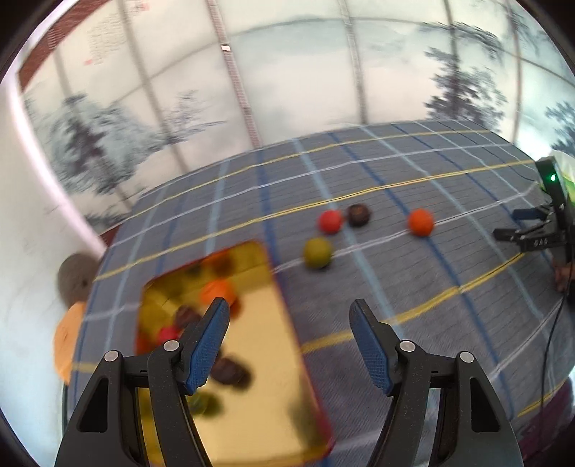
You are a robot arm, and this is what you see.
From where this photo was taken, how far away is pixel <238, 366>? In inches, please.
Depth: 7.4 in.
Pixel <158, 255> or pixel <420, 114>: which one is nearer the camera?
Pixel <158, 255> is nearer the lens.
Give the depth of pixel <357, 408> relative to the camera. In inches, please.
I'd say 5.9 in.
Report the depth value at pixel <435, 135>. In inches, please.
Close to 18.7 in.
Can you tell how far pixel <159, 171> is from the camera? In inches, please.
42.0 in.
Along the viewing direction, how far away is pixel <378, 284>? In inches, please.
Roughly 9.2 in from the viewpoint.
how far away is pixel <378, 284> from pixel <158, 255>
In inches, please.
About 14.6 in apart.
